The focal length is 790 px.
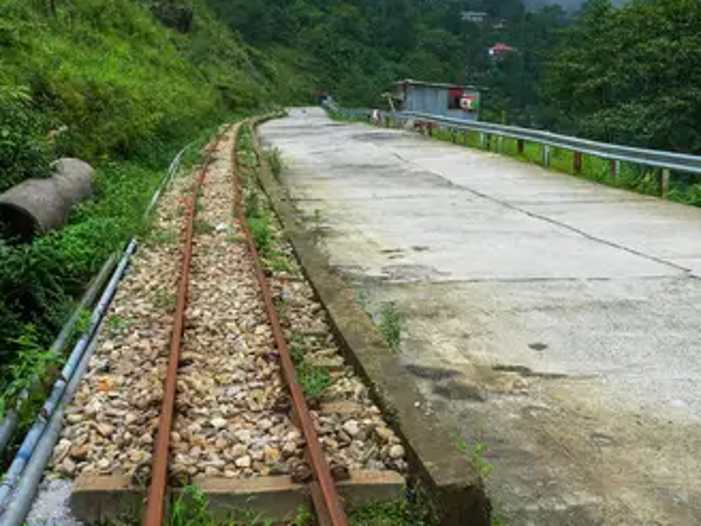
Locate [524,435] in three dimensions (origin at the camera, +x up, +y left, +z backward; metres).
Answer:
(-0.97, -0.98, -4.61)

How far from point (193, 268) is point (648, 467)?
5.55m

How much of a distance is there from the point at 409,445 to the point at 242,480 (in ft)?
2.88

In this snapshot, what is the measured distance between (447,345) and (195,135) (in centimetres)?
2288

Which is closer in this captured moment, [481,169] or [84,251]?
[84,251]

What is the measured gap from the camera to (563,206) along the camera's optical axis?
41.6ft

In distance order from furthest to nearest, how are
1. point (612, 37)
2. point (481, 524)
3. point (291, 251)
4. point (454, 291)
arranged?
point (612, 37), point (291, 251), point (454, 291), point (481, 524)

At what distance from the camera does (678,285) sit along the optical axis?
7.73 meters

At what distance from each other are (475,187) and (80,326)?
33.6 feet

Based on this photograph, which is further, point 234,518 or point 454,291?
point 454,291

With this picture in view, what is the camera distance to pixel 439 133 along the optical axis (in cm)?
2916

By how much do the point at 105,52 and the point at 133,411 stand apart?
22.3 metres

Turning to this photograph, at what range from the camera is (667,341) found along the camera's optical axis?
20.2 feet

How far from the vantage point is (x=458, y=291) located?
759cm

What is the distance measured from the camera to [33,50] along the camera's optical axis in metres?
15.9

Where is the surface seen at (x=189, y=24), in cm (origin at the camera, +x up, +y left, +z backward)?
(1593, 1079, -5114)

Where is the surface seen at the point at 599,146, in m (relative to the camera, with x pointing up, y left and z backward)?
(2.33, -4.91, -15.79)

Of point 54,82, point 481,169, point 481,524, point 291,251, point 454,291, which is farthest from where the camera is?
point 481,169

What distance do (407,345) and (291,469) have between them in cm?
207

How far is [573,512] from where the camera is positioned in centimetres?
384

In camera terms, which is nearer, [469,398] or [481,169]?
[469,398]

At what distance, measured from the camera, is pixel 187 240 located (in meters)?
9.48

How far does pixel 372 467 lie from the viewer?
4.23m
